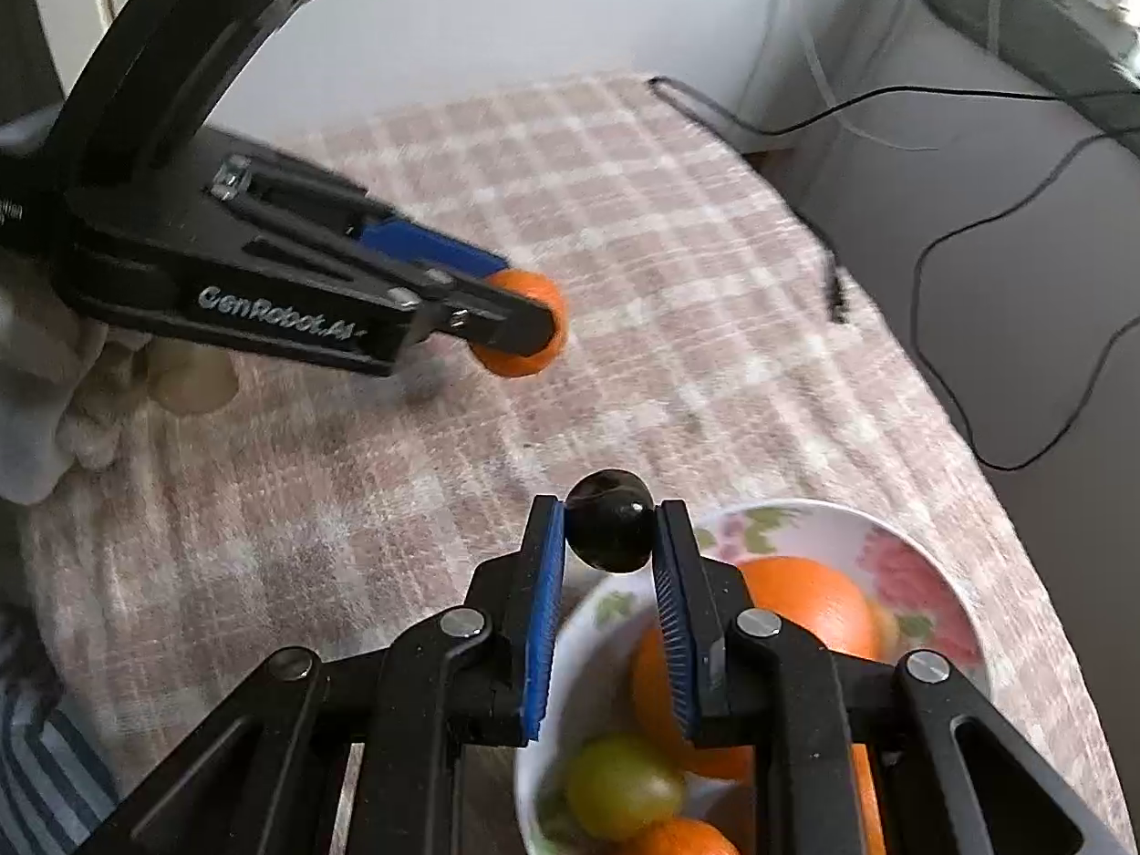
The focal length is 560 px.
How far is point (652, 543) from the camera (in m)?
0.119
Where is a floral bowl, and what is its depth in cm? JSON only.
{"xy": [917, 557], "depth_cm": 18.1}
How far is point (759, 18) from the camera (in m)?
0.408
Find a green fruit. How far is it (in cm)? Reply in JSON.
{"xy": [622, 785], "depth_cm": 12.1}
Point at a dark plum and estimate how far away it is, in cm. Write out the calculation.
Position in the image: (607, 532)
Endpoints: (610, 469), (610, 572)
Size in the image = 572 - 469 = 103 px
Physical size ≈ 2.4 cm
Depth = focal length · physical size / size in the image = 560 · 2.4 / 103 = 13.0 cm
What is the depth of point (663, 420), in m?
0.233
